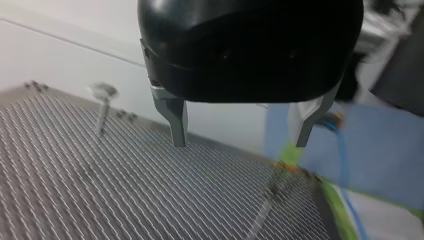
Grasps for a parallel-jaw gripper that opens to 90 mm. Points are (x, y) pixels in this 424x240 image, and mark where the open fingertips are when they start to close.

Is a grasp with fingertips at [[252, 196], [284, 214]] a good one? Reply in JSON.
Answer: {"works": true}

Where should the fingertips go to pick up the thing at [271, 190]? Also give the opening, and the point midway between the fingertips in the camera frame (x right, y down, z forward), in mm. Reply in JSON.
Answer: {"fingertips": [[259, 199], [275, 215]], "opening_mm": 36, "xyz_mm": [76, 114, 447]}

